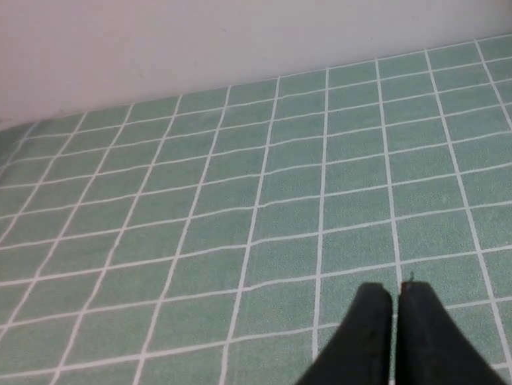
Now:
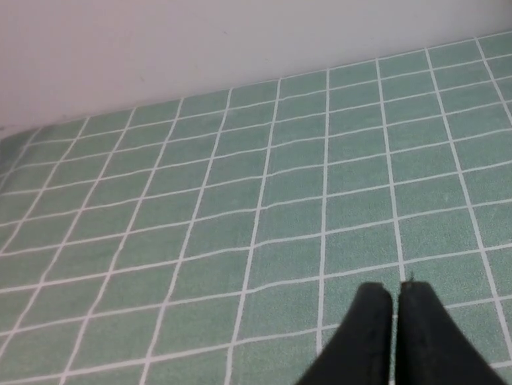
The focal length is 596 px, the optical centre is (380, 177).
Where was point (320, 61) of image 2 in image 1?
[319, 60]
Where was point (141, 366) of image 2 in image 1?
[136, 362]
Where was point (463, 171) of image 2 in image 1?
[461, 172]
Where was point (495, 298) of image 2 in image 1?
[492, 300]
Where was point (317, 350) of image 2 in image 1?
[314, 349]
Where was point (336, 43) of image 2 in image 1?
[336, 43]
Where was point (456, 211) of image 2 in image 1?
[453, 213]
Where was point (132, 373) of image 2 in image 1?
[127, 369]
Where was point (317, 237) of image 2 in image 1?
[315, 236]
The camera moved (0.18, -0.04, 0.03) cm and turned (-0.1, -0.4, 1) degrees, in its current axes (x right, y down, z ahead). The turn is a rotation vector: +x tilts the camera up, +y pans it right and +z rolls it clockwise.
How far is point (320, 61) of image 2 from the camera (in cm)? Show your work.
In image 1: (319, 60)
Lens distortion: small
With the camera's turn undone = (319, 60) rotated by (0.1, 0.4, -1) degrees = (321, 60)
Disparity in x = 321 − 320 = 1 px, too small to triangulate
Estimated depth ≈ 55.7 cm
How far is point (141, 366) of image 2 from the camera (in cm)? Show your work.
In image 1: (136, 362)
Lens distortion: small
With the camera's turn undone = (136, 362) rotated by (0.1, 0.4, -1) degrees = (144, 365)
Disparity in x = 144 − 141 = 3 px, too small to triangulate
Estimated depth ≈ 31.7 cm
